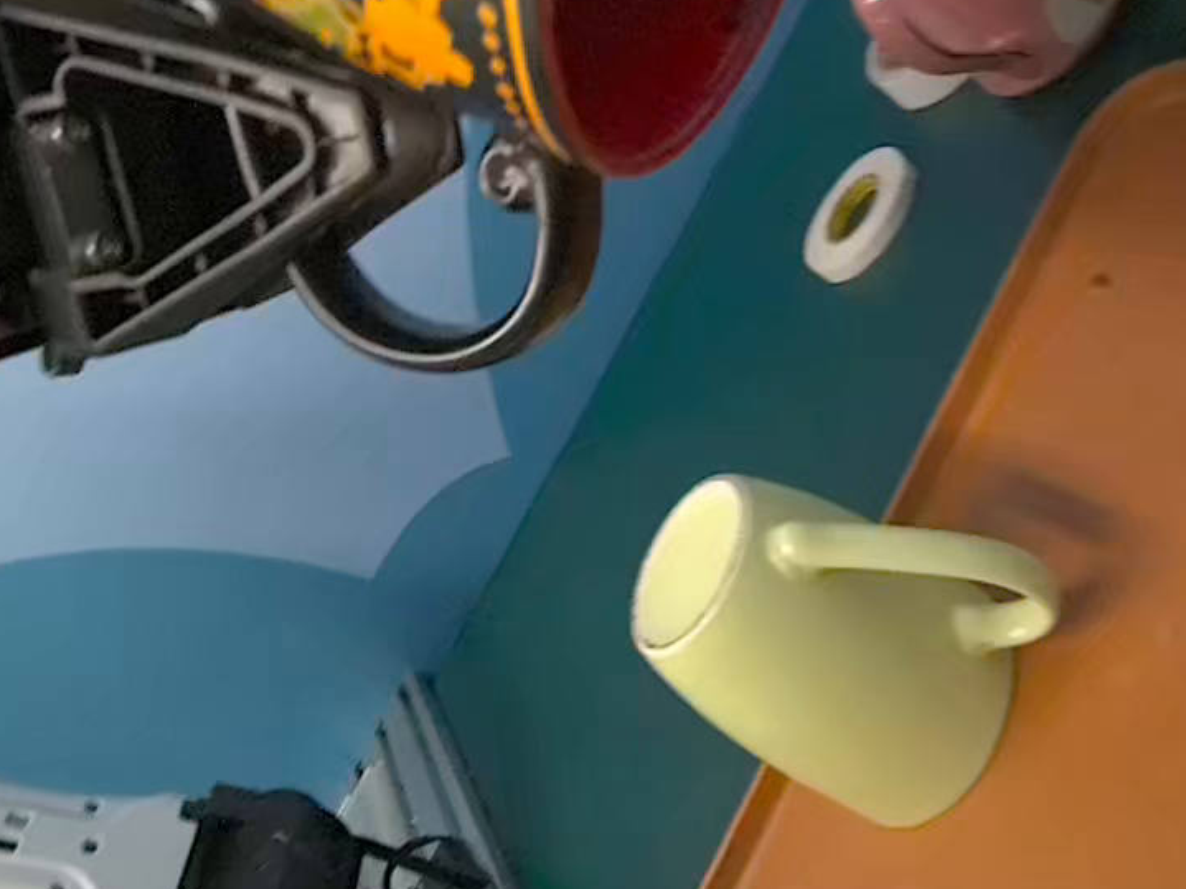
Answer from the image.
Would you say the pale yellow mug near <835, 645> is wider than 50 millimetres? yes
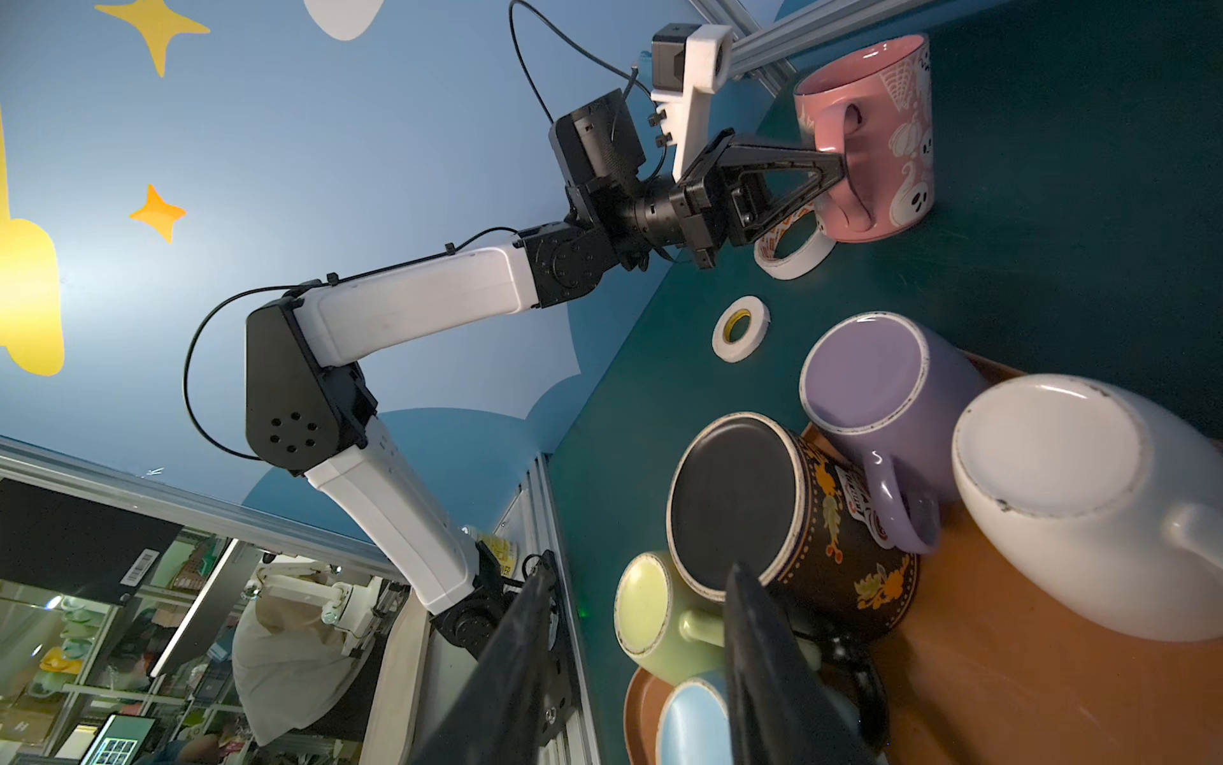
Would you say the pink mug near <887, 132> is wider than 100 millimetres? no
